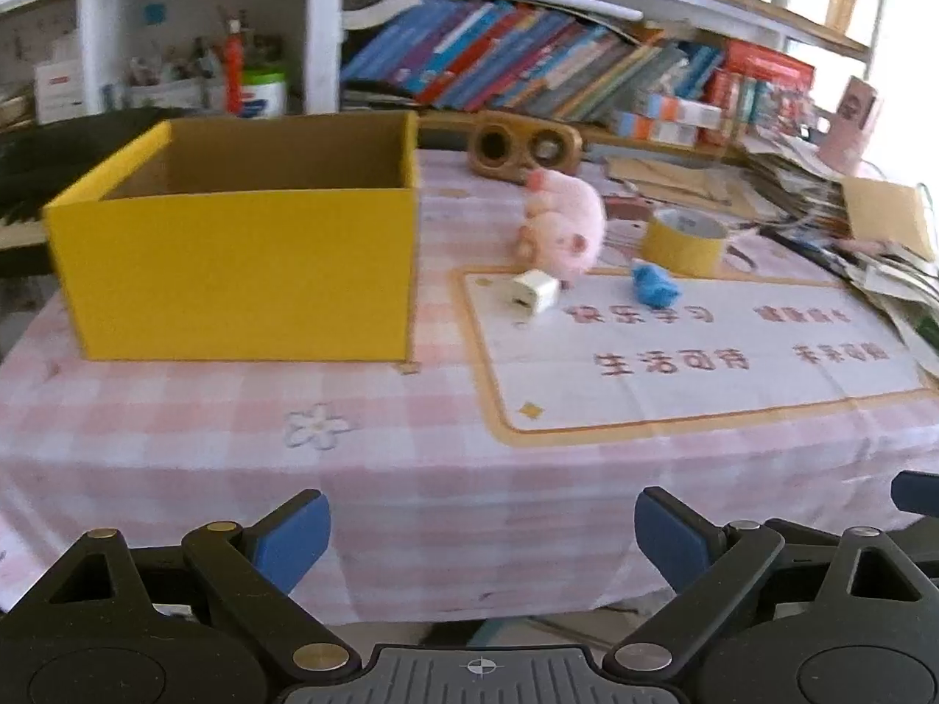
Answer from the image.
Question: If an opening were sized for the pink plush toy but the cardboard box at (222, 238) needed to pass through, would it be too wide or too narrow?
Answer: too narrow

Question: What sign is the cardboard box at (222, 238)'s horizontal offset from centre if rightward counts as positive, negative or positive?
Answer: negative

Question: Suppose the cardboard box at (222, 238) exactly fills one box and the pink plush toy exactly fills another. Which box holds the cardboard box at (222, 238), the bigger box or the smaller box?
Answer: the bigger box

